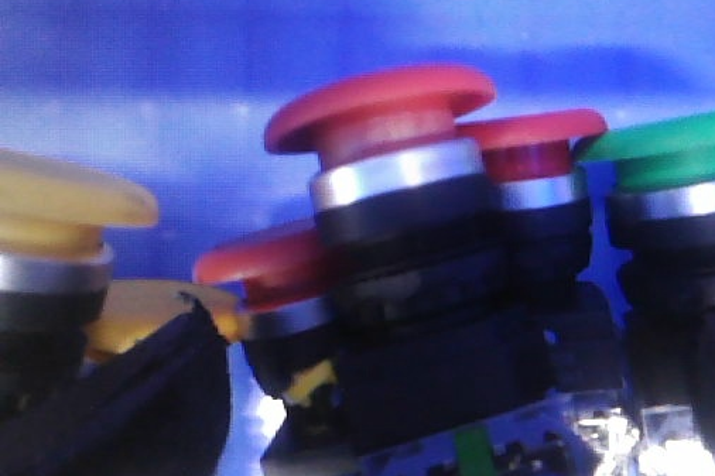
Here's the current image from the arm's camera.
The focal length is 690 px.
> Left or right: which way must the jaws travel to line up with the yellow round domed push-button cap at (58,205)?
left
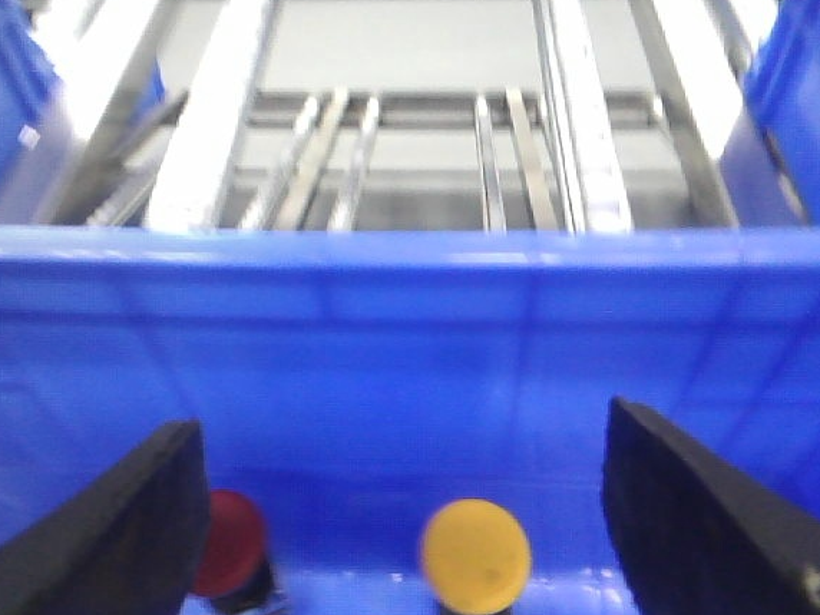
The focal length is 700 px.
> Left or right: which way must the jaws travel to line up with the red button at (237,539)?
left
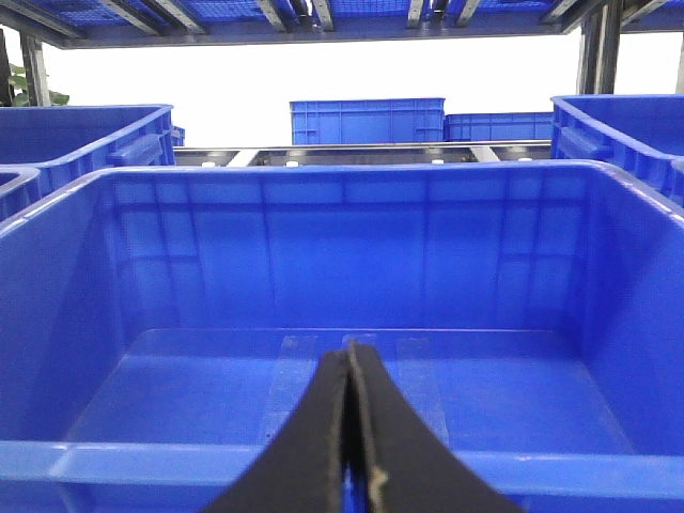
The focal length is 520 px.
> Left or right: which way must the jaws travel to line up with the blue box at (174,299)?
left
